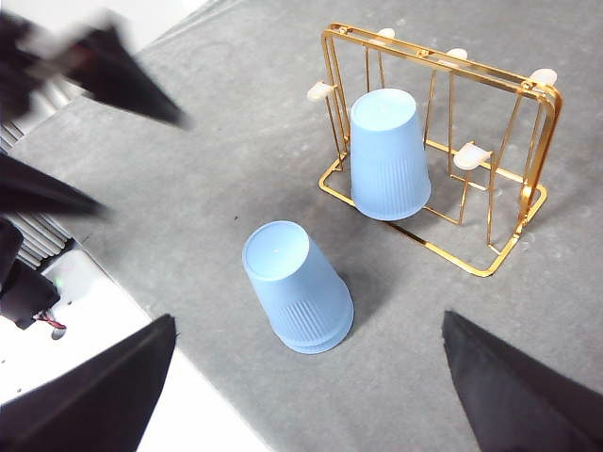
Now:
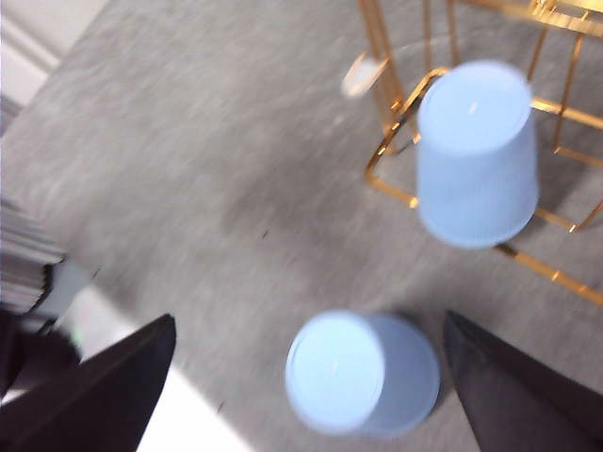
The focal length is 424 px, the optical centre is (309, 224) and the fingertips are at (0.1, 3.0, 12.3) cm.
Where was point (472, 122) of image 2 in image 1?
[381, 115]
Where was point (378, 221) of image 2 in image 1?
[323, 214]
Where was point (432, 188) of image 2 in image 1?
[359, 166]
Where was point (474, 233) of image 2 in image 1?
[383, 208]
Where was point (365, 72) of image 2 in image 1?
[321, 89]
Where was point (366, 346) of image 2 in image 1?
[301, 233]
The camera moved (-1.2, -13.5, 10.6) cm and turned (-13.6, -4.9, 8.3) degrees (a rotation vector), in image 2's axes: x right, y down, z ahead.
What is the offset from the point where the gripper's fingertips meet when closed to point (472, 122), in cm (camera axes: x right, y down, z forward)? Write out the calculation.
Same point in image 1: (381, 115)
Lens distortion: small
Without the rotation = (381, 115) rotated by (13.6, 4.9, -8.3) degrees = (402, -18)
Shift in y = -18 − 122 = -140 px
Pixels from centre = -18 − 224 = -242 px
Depth = (focal length × move down − pixels from centre × move ahead) / shift = (424 × (-13.5) − (-242) × 10.6) / (-140) = (-5724 − (-2565.2)) / (-140) = -3158.8 / (-140) = 22.6 cm
Right of the camera = (x − centre x) × depth / focal length = (472 − 309) × 22.6 / 424 = 8.7 cm
Down from the camera = (y − centre y) × depth / focal length = (122 − 224) × 22.6 / 424 = -5.4 cm
From the fingertips = (right, down, depth) − fingertips = (8.7, -5.4, 22.6) − (0.1, 3.0, 12.3) = (8.6, -8.4, 10.3) cm
Between the fingers? no
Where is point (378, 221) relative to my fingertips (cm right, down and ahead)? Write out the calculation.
Same point in image 1: (323, 214)
Lens distortion: small
Without the rotation = (323, 214) rotated by (13.6, 4.9, -8.3) degrees = (352, 106)
Shift in y = 106 − 221 = -115 px
Pixels from centre = 106 − 224 = -118 px
Depth = (focal length × move down − pixels from centre × move ahead) / shift = (424 × (-13.5) − (-118) × 10.6) / (-115) = (-5724 − (-1250.8)) / (-115) = -4473.2 / (-115) = 38.9 cm
Right of the camera = (x − centre x) × depth / focal length = (378 − 309) × 38.9 / 424 = 6.3 cm
Down from the camera = (y − centre y) × depth / focal length = (221 − 224) × 38.9 / 424 = -0.3 cm
From the fingertips = (right, down, depth) − fingertips = (6.3, -0.3, 38.9) − (0.1, 3.0, 12.3) = (6.2, -3.3, 26.6) cm
Between the fingers? no
